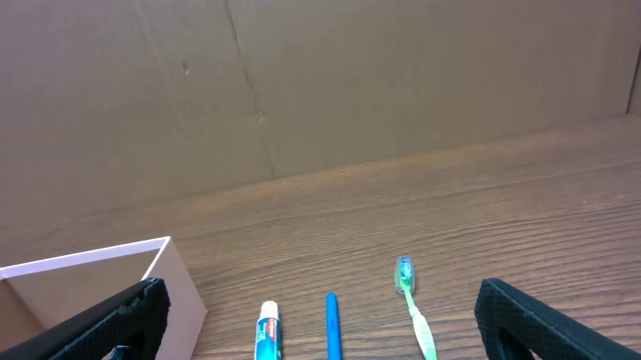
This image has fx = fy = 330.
[request] checking depth order, the spot at pixel [191, 264] or the spot at pixel [424, 311] nearer the camera?
[reply] spot at pixel [424, 311]
[request] So how far away from us is the spot at pixel [179, 131] in this picture? Answer in m. Leave out the unit.
[reply] 0.603
[request] Is the spot at pixel [92, 87] more distant from the camera than 1 m? Answer yes or no.
[reply] no
[request] Please tell me whether the spot at pixel [143, 290] or the spot at pixel [309, 243] is farther from the camera.
[reply] spot at pixel [309, 243]
